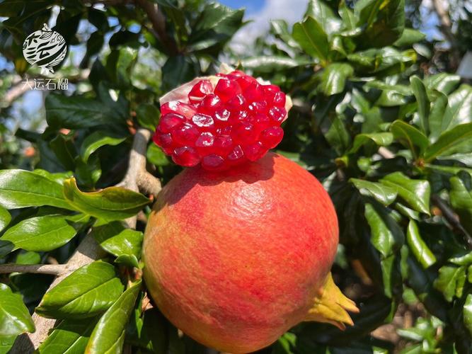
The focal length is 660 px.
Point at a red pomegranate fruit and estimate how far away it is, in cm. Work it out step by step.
Position in the image: (221, 120)
Edges: (154, 134), (290, 106)
Span in pixels = √((290 - 154)² + (134 - 106)²) = 139 px
Actual span ≈ 7.2 cm
Distance = focal length · actual span / span in pixels = 660 · 7.2 / 139 = 34.2 cm
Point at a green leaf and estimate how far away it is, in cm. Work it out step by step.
Position in the image: (83, 293)
Edges: (37, 313), (117, 277)
Span in pixels = √((117 - 37)² + (313 - 277)²) = 88 px
Actual span ≈ 4.3 cm
Distance = focal length · actual span / span in pixels = 660 · 4.3 / 88 = 32.2 cm
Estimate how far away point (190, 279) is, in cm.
32.4
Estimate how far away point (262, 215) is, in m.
0.33
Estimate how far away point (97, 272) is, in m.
0.33
